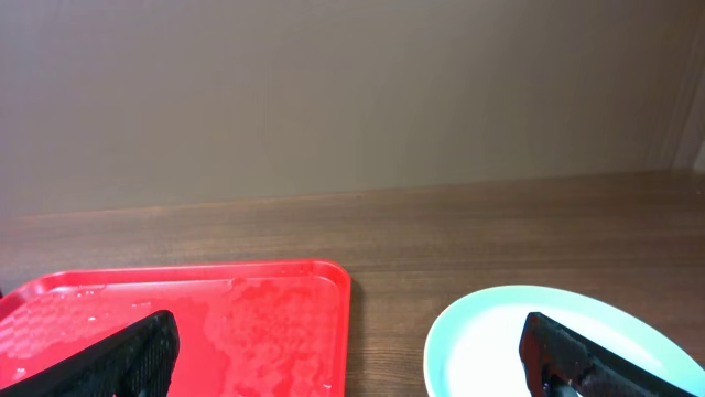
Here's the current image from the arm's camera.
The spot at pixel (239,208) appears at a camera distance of 60.2 centimeters.
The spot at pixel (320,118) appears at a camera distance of 57.9 centimeters.
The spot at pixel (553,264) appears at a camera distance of 39.9 centimeters.
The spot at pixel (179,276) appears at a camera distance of 42.8 centimeters.
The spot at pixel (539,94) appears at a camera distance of 56.3 centimeters.
